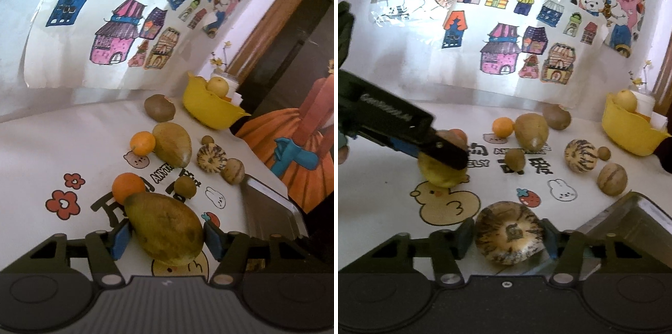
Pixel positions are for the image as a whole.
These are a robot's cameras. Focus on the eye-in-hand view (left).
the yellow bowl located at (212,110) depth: 0.47 m.
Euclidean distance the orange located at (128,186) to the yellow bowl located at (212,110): 0.38 m.
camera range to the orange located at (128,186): 0.18 m.
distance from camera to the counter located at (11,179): 0.13 m.
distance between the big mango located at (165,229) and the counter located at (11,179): 0.14 m.
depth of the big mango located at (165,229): 0.13 m.
